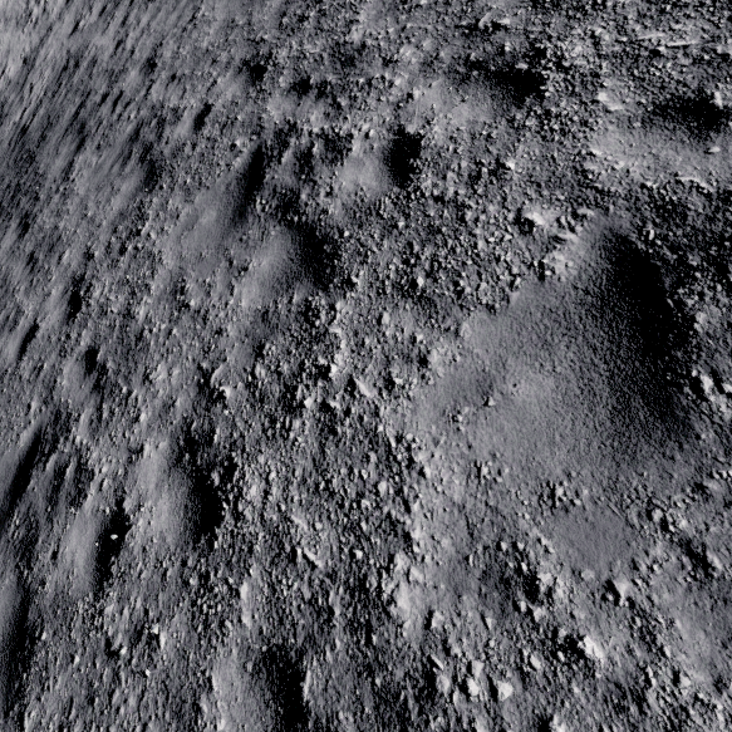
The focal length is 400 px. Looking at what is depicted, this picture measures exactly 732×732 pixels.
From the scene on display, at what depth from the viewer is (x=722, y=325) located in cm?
195

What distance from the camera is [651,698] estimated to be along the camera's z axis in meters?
1.58

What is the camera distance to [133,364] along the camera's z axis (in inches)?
166

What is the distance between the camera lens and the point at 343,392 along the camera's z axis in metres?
2.83

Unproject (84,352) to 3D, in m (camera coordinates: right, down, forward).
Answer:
(-3.38, -0.17, 4.82)

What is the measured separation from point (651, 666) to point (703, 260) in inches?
75.5

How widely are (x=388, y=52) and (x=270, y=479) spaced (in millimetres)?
4509

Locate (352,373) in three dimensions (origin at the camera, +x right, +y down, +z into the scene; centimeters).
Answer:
(-10, 5, 286)

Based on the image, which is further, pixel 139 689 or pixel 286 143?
pixel 286 143

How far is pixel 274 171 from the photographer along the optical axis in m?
4.41

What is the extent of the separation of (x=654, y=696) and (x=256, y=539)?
216cm

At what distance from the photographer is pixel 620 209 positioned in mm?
2415

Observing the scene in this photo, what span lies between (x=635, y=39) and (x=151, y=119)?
23.8 feet

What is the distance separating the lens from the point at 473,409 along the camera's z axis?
7.71ft

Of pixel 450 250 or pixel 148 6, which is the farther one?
pixel 148 6

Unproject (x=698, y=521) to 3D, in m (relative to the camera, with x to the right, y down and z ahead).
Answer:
(1.41, 0.66, 1.71)

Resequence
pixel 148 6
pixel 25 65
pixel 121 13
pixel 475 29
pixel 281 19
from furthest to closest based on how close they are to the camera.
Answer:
pixel 25 65, pixel 121 13, pixel 148 6, pixel 281 19, pixel 475 29

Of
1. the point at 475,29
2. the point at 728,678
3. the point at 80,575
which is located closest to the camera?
the point at 728,678

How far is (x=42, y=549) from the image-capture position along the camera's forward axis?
371 centimetres

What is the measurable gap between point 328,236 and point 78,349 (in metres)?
3.59

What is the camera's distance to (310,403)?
9.60 ft

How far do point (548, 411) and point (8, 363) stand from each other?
7.09 metres

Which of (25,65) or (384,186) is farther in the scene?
(25,65)
